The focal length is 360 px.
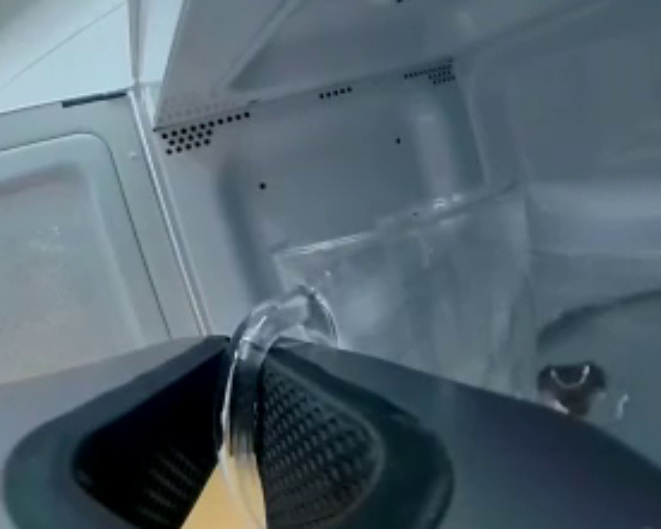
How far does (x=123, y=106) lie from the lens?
6.98 inches

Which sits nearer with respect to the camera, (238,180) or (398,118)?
(238,180)

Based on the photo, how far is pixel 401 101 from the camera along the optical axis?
0.927ft

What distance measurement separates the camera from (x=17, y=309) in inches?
6.26

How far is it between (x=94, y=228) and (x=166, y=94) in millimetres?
108

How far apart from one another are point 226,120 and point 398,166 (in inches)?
6.11

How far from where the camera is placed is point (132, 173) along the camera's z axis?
0.190m

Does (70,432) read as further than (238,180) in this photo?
No

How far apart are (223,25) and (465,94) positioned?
28.7 centimetres

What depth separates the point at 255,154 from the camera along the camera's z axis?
230mm

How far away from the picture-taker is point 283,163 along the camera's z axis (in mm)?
247

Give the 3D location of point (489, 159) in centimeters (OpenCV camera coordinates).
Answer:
(14.5, -8.6, 31.5)

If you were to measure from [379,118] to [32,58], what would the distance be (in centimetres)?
296.8

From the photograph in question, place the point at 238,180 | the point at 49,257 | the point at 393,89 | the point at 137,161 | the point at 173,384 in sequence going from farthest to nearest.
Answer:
1. the point at 393,89
2. the point at 238,180
3. the point at 137,161
4. the point at 49,257
5. the point at 173,384

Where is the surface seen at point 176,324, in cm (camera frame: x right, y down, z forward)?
(-9.5, 4.2, 22.2)

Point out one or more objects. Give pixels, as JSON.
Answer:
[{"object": "clear cup", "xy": [427, 235]}]

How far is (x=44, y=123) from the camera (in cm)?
14.8

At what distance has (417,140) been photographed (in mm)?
304
